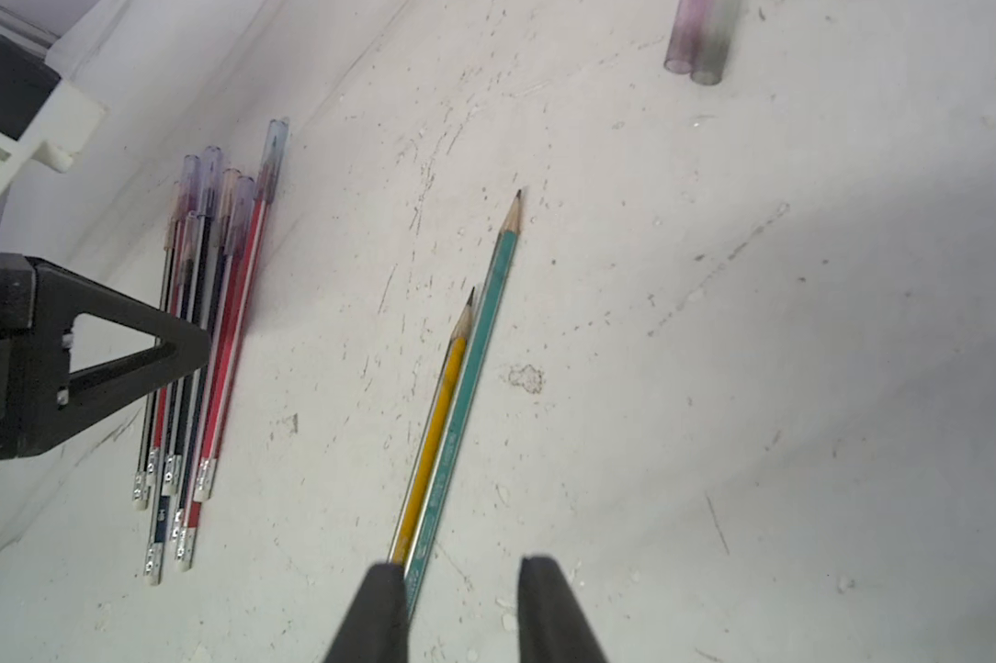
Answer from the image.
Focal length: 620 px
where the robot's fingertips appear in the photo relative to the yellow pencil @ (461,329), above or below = below
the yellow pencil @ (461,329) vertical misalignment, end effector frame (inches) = 2 down
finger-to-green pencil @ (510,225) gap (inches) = 6
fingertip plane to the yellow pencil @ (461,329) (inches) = 5
